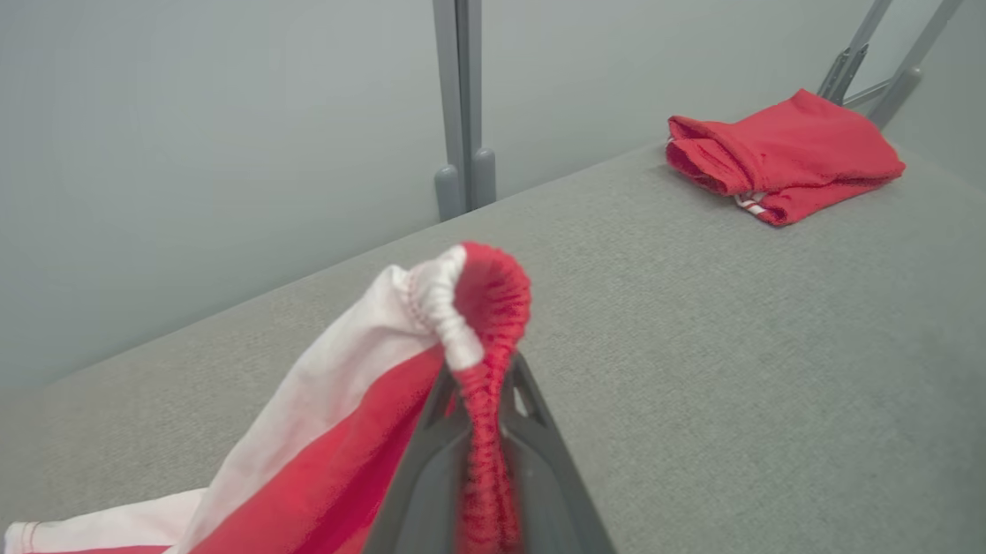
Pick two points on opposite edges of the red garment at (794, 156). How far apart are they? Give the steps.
Actual span ≈ 19.2 cm
Opposite edges: (690, 178), (884, 138)
Span in the image = √((884 − 690)² + (178 − 138)²) = 198 px
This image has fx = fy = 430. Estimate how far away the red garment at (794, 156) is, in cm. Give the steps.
Depth = focal length × actual span / span in the image = 430 × 19.2 / 198 = 41.7 cm
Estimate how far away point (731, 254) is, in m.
0.35
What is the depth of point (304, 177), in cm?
54.5
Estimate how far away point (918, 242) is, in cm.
36.4
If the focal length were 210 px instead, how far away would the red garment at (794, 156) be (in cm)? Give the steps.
Depth = focal length × actual span / span in the image = 210 × 19.2 / 198 = 20.4 cm
